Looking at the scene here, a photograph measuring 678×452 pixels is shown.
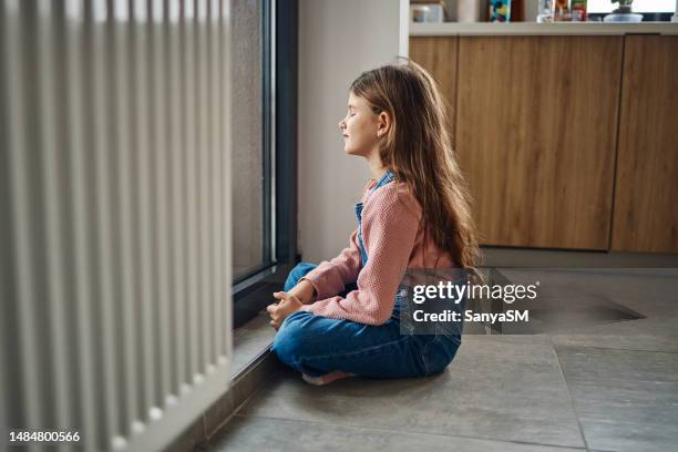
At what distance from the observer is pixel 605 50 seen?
7.62 ft

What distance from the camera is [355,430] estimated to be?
107cm

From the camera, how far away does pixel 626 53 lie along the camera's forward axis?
2.31m

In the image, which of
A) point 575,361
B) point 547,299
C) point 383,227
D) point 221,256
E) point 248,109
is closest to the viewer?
point 221,256

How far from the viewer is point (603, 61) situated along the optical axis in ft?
7.64

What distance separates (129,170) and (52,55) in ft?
0.51

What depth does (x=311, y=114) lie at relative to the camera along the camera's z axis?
5.98ft

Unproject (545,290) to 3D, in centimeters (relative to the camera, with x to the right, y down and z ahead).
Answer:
(62, 19, 209)

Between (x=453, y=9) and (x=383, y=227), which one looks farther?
(x=453, y=9)

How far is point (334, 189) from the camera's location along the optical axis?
1.84 m

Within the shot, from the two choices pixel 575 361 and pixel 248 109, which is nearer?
pixel 575 361

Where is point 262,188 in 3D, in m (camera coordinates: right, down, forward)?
(-0.19, -0.09, 1.74)

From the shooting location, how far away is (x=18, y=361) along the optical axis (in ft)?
1.94

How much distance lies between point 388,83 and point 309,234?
0.67 metres

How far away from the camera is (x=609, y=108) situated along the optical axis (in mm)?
2344

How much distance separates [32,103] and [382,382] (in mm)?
864

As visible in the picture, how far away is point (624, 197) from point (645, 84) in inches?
15.0

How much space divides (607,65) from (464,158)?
559 millimetres

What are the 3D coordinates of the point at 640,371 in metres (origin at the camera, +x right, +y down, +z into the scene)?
(0.59, 0.28, 1.35)

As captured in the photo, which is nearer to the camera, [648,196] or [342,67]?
[342,67]

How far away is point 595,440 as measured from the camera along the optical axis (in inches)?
40.7

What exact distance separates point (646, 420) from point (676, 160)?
1476 millimetres

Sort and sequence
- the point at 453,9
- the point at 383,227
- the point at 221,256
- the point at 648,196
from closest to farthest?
1. the point at 221,256
2. the point at 383,227
3. the point at 648,196
4. the point at 453,9
